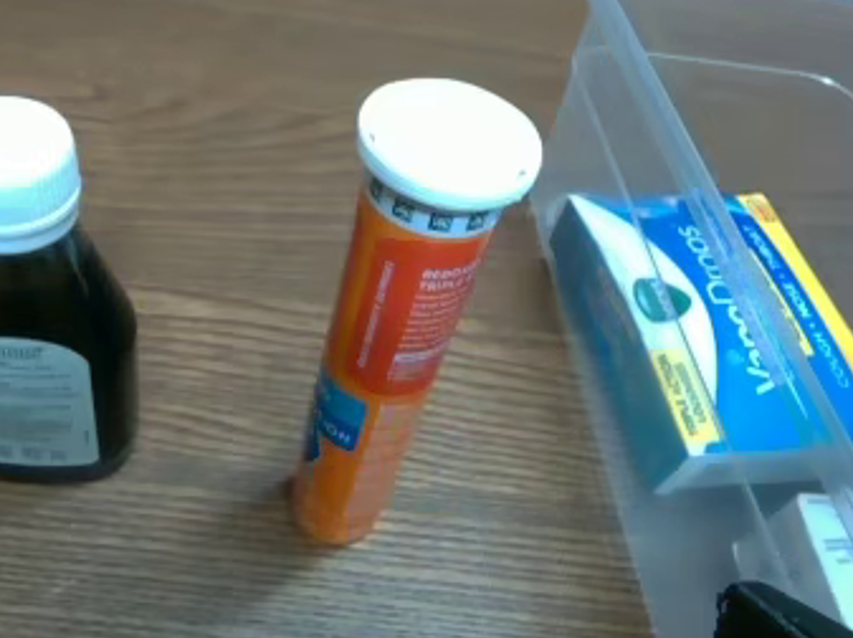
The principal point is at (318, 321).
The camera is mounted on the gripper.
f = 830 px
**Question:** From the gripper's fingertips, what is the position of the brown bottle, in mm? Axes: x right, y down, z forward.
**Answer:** (-64, -35, 90)

